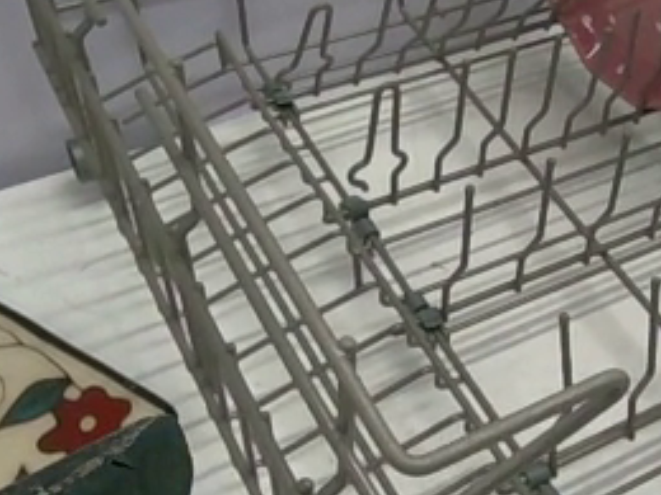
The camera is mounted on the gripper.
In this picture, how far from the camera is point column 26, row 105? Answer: Maybe 61.4 centimetres.
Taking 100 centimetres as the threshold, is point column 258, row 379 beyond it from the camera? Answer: no
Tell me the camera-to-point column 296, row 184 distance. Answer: 59.0 centimetres.
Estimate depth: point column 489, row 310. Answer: It's 53.1 centimetres away.
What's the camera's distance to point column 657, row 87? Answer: Estimated at 57.5 centimetres.
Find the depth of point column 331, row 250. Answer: The camera is 55.4 centimetres from point column 331, row 250.
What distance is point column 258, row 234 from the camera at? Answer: The camera is 27.3 centimetres from point column 258, row 234.
